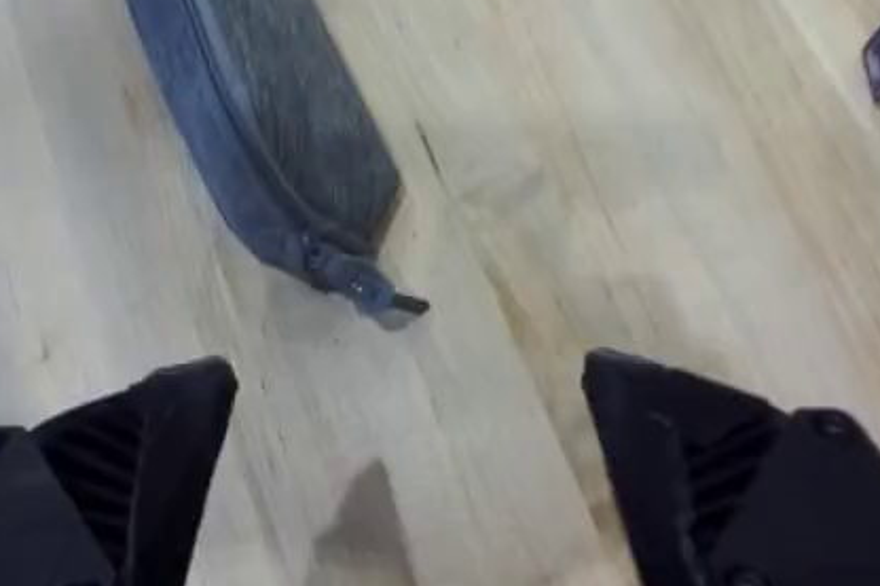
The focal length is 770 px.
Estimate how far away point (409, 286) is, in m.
0.36
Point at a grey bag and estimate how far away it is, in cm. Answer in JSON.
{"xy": [295, 161], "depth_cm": 30.5}
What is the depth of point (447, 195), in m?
0.37
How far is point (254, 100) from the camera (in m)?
0.29
